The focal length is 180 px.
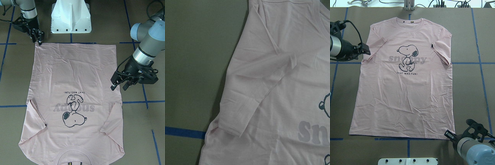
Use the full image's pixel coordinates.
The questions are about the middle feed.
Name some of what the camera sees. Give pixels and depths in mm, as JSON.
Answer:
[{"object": "sleeve", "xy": [255, 98], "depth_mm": 292}]

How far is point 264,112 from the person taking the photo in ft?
0.950

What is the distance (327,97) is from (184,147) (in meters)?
0.261

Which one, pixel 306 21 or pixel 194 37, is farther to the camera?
pixel 306 21

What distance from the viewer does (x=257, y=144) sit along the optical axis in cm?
27.2

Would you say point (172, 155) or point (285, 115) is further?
point (285, 115)

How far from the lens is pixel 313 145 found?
0.299 m

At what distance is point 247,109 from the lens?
0.278 m

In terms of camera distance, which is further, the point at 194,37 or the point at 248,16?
the point at 248,16

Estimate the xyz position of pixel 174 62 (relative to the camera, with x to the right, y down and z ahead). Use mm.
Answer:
(-104, -29, 267)

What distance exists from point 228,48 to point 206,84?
0.072 meters

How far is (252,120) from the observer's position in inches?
11.03

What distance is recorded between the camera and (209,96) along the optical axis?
27.1 centimetres

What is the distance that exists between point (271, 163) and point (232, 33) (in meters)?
0.219

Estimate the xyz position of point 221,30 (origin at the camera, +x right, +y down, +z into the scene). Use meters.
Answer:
(-0.043, -0.086, 0.301)

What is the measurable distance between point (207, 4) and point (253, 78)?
144mm

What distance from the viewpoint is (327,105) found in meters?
0.332

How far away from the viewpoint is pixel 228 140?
0.855ft
